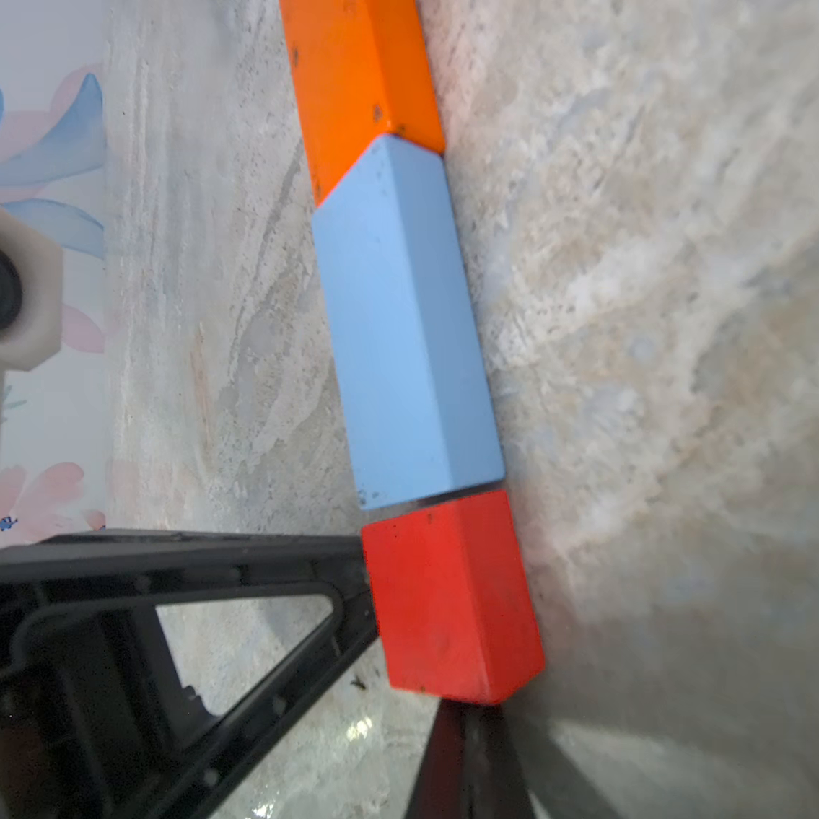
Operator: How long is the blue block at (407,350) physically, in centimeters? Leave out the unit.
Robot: 6.0
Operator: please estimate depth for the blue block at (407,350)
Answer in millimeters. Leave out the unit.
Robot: 84
